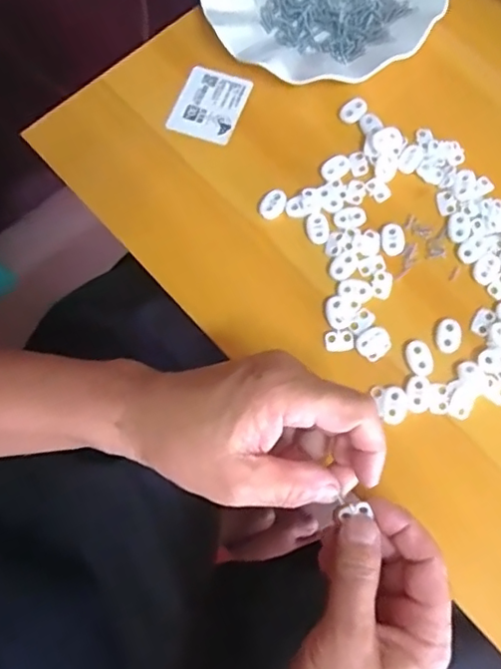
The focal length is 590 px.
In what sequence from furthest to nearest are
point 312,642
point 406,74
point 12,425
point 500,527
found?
point 406,74 > point 500,527 > point 12,425 > point 312,642

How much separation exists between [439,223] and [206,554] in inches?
12.04

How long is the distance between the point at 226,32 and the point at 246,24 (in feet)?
0.074

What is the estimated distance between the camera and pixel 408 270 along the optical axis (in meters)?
0.395

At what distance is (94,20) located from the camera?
0.734 m

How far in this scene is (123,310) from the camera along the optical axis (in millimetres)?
497

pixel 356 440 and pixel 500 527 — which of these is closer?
pixel 356 440

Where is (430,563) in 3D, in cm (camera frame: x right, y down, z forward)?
(9.5, 12.0, 31.1)

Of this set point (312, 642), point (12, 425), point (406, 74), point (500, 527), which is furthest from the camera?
point (406, 74)

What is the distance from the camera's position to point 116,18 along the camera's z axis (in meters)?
0.741

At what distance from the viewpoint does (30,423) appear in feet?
1.072

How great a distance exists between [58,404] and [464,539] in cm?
25.8

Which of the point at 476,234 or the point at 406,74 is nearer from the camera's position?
the point at 476,234

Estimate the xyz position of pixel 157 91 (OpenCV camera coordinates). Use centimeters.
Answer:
(-6.9, -18.5, 45.1)

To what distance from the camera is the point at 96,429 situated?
317 mm

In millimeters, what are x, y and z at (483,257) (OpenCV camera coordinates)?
(160, -53, 389)

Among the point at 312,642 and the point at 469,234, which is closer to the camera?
the point at 312,642

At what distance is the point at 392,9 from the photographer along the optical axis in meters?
0.440

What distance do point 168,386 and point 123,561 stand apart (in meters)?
0.188

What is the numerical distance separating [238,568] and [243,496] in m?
0.221

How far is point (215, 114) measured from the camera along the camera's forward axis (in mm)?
444

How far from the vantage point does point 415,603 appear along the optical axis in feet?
1.013
